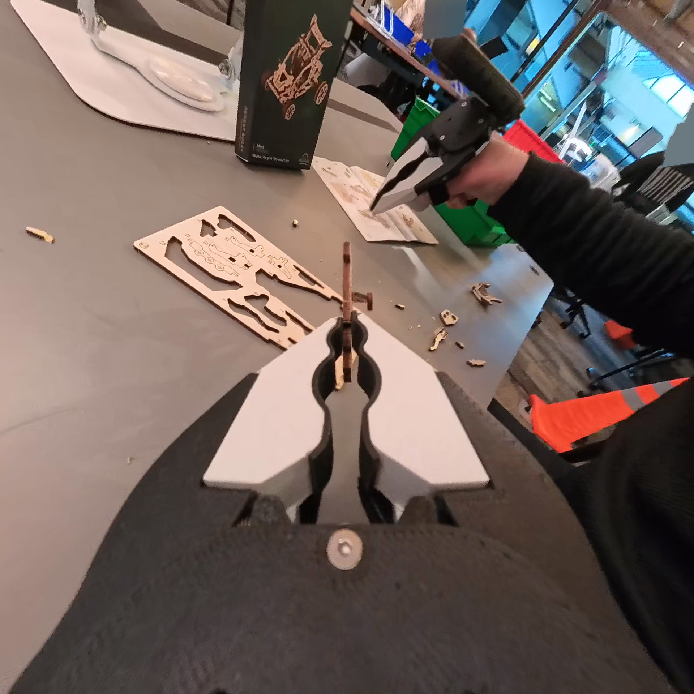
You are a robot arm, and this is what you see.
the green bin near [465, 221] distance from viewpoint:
53.8 cm
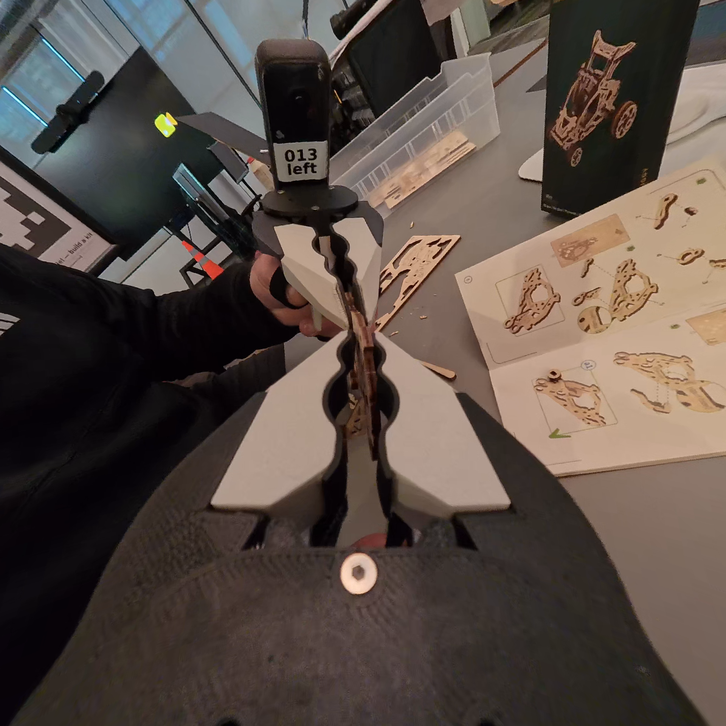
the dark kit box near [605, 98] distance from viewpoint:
20.8 cm
